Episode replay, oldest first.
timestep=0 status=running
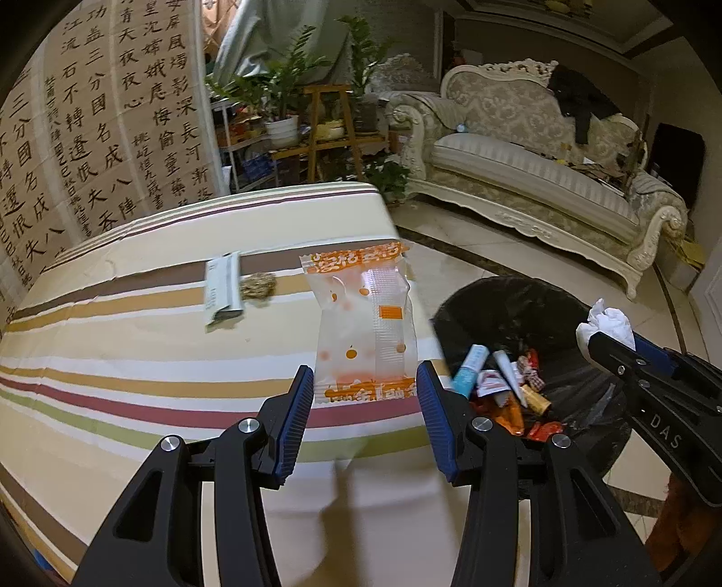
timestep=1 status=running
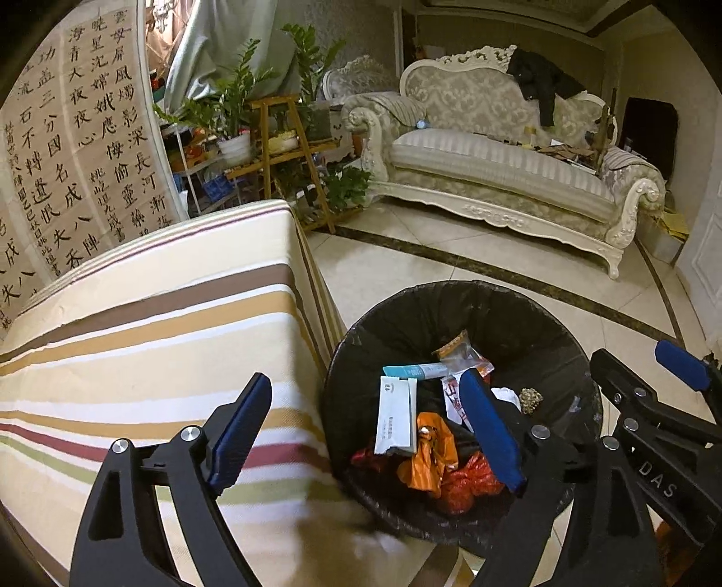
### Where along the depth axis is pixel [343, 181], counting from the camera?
1339 mm

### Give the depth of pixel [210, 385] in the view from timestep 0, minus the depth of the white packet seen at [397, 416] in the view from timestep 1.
-64 mm

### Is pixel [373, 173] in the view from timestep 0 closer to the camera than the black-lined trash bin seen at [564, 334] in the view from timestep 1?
No

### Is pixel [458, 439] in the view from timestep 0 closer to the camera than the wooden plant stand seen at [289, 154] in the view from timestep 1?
Yes

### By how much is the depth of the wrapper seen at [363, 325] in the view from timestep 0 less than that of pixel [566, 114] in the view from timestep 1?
987 mm

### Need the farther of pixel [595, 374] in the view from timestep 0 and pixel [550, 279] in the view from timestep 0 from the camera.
Pixel [550, 279] in the view from timestep 0

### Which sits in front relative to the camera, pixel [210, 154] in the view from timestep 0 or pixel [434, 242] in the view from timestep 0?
Pixel [210, 154] in the view from timestep 0

